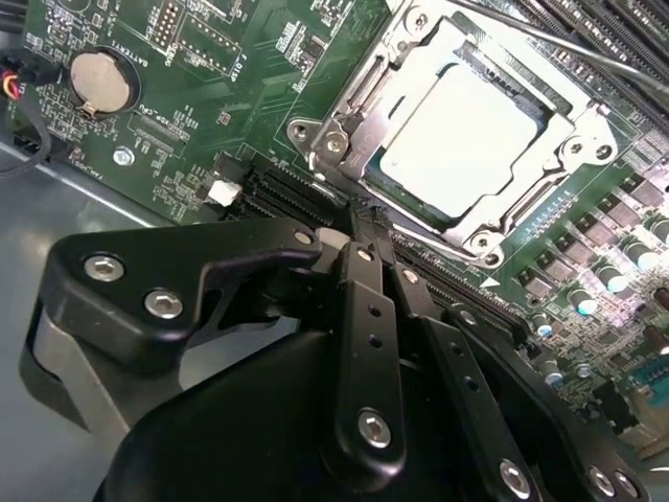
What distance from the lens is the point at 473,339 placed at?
10.9 centimetres

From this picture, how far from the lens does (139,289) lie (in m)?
0.070

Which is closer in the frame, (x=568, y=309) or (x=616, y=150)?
(x=616, y=150)

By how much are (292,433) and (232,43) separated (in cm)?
12.4

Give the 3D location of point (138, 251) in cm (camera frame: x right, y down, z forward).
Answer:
(-3.6, 0.0, 7.8)

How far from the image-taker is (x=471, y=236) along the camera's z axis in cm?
16.2

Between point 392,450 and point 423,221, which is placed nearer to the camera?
point 392,450

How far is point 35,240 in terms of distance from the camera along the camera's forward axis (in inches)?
5.51

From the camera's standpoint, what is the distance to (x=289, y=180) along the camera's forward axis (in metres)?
0.158

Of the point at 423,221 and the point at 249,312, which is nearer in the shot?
the point at 249,312

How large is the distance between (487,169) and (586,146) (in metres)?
0.035

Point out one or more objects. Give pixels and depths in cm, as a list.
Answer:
- motherboard (208, 85): 14.4 cm
- cpu cover (355, 99): 13.8 cm

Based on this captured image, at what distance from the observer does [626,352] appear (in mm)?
195

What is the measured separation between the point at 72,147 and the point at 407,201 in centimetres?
12.9

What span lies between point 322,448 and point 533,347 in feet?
0.477

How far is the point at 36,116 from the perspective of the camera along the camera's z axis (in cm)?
14.2

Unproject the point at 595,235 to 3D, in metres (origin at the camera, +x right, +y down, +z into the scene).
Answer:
(0.100, -0.005, 0.156)

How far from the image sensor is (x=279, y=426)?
64mm
